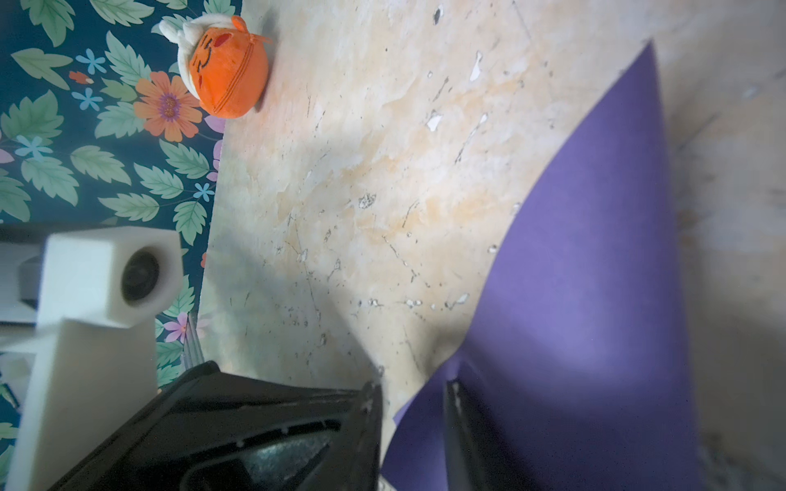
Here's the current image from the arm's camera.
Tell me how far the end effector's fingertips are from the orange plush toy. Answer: 30.1 cm
